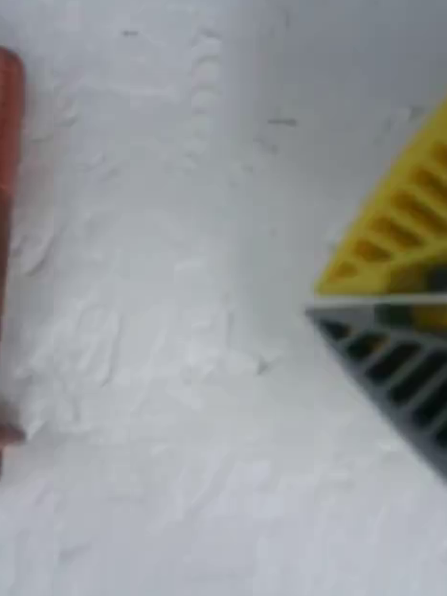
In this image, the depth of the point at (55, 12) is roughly 136mm.
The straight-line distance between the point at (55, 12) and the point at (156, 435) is 140mm.
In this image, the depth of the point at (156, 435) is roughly 148mm.
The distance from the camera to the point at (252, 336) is 152mm.
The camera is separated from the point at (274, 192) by 151mm.
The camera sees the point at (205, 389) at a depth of 150mm.
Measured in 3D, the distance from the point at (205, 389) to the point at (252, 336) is 24mm.
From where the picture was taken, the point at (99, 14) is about 139mm away.
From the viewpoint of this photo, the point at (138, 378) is 146mm away.
